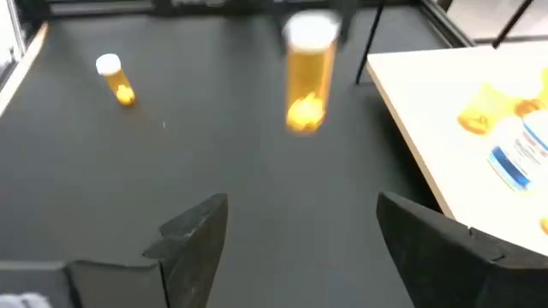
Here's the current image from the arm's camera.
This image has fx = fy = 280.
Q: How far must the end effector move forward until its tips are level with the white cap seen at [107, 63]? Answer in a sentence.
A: Moving straight along its axis, the tool tip reaches the level of the white cap seen at [107, 63] after 260 millimeters.
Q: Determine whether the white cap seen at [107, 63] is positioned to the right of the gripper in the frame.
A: Nope.
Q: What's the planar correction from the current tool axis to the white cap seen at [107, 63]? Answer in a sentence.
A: The in-plane displacement from the gripper axis to the white cap seen at [107, 63] amounts to 218 millimeters to the left and 43 millimeters up.
